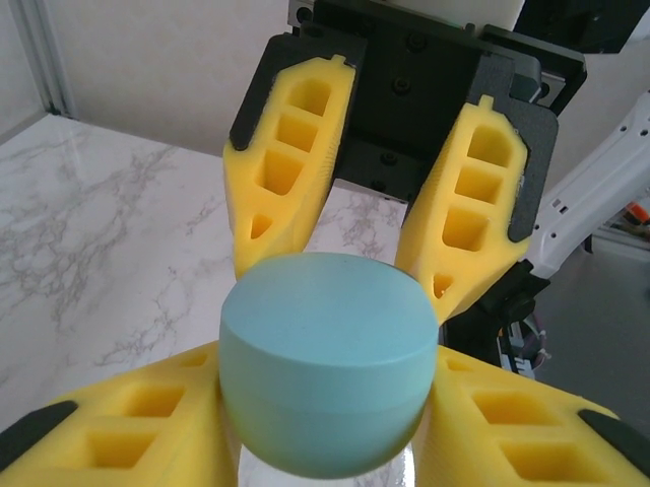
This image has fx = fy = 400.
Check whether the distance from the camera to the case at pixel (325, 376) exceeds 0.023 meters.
yes
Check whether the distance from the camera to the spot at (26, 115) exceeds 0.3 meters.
yes
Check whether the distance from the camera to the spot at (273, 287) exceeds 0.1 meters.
no
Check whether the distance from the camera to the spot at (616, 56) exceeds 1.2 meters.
no
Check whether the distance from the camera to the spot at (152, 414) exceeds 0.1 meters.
no
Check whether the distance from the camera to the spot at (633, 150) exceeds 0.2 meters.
yes
